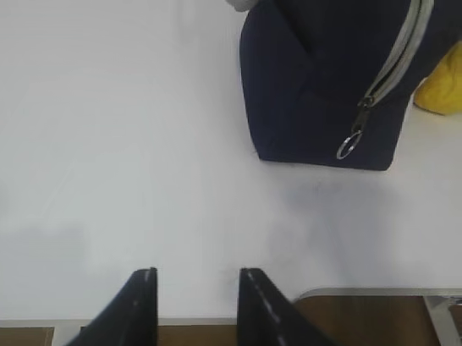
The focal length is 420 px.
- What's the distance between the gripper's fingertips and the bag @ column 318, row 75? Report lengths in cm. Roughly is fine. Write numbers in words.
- Twenty-four centimetres.
